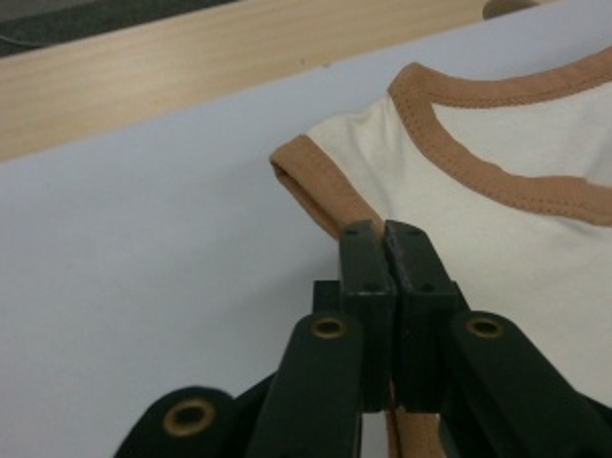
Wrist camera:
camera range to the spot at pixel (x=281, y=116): 22 cm
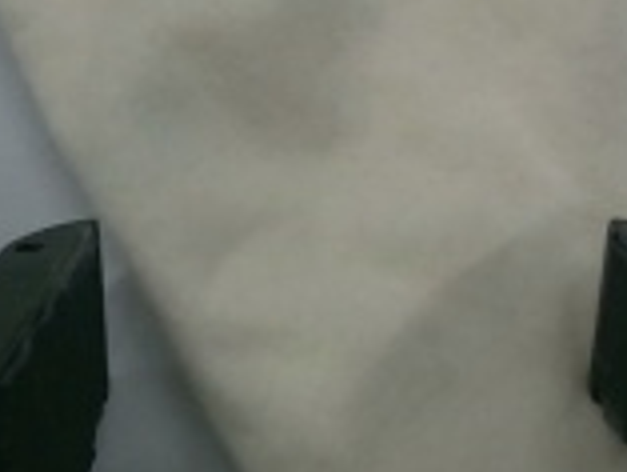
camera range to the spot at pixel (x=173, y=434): 11 cm
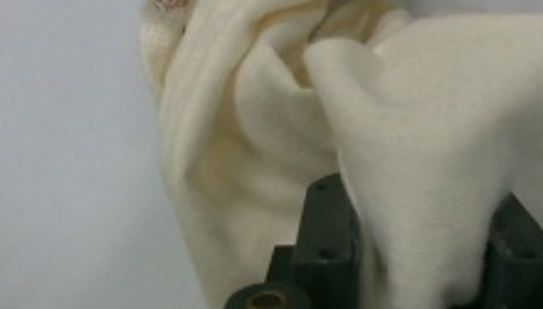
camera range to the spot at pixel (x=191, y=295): 15 cm
